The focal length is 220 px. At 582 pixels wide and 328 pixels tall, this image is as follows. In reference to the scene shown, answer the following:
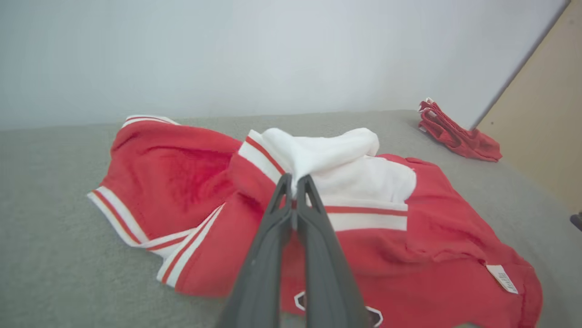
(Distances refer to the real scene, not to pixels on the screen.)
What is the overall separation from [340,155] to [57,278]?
21.1 cm

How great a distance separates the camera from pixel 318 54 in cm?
53.4

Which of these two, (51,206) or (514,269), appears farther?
(514,269)

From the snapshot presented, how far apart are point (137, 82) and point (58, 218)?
1.021ft

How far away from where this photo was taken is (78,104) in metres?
0.385

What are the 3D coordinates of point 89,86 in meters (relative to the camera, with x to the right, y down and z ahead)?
(-0.352, -0.124, 0.376)

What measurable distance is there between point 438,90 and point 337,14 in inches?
23.37

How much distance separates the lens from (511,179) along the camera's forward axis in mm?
423

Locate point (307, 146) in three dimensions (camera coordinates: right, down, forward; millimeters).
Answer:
(10, -6, 122)

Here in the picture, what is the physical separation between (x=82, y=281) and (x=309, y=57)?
1.757 ft

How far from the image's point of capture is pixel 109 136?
0.274 meters

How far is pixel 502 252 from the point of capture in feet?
0.783

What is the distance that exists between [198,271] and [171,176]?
102 millimetres

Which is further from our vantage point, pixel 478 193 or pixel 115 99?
pixel 115 99

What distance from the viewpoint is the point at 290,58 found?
51.0 centimetres

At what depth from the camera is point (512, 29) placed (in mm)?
802

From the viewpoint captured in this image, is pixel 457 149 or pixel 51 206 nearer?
pixel 51 206

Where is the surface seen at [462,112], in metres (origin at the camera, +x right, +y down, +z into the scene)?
(0.834, -0.214, 1.049)

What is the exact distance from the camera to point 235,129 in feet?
1.129

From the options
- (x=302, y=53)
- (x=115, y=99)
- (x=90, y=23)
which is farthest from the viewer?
(x=302, y=53)

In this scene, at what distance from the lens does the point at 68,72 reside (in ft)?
1.149

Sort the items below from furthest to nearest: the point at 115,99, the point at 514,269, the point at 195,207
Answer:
the point at 115,99, the point at 514,269, the point at 195,207

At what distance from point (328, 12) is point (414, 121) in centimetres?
32.2
